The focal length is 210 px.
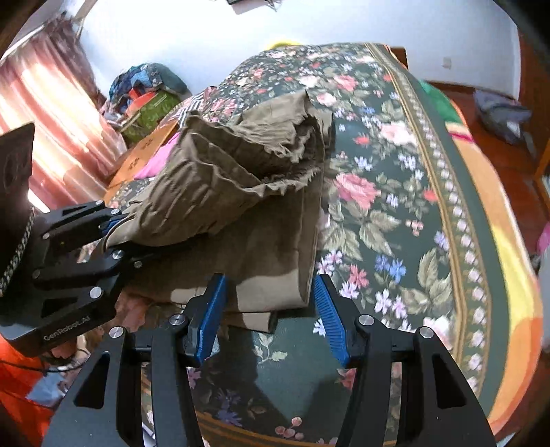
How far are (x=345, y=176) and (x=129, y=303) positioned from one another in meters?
0.243

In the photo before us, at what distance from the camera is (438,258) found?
0.441ft

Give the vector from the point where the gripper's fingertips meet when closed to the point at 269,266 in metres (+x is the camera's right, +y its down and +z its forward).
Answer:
(-0.001, -0.014, -0.008)

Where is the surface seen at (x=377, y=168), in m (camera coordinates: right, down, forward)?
(0.129, -0.071, 0.221)

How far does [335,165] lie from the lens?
234 millimetres

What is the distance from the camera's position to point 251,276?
120 mm

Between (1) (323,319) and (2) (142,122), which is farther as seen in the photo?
(2) (142,122)

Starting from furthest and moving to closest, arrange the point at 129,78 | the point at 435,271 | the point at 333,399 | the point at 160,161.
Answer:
the point at 129,78 → the point at 160,161 → the point at 435,271 → the point at 333,399

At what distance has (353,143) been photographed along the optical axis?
25.7cm

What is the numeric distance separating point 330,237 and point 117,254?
0.472ft

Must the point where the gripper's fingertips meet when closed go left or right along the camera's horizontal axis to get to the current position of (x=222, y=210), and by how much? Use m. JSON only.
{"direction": "left", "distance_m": 0.025}

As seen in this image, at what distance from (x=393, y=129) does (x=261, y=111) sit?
0.209 metres

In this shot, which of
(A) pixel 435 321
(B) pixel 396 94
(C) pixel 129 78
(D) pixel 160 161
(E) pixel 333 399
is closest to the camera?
(E) pixel 333 399

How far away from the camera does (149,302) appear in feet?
0.442

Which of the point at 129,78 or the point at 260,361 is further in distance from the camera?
the point at 129,78

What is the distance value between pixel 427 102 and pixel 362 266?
33.5 centimetres

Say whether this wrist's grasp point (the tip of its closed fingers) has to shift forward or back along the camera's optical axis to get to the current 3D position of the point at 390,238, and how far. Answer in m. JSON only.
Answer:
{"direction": "forward", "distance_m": 0.023}

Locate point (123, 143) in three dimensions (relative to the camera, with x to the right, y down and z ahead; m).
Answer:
(-1.282, -0.743, 1.445)

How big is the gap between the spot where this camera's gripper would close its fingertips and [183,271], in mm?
58

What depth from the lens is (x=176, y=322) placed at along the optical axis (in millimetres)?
74

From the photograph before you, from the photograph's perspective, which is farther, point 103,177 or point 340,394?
point 103,177

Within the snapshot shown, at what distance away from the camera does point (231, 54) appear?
1185mm

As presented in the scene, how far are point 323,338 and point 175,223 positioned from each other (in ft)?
0.327

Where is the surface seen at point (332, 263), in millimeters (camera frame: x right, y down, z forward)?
(44, 24, 139)

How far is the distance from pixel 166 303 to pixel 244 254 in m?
0.066

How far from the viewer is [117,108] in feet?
4.261

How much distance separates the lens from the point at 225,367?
0.312 feet
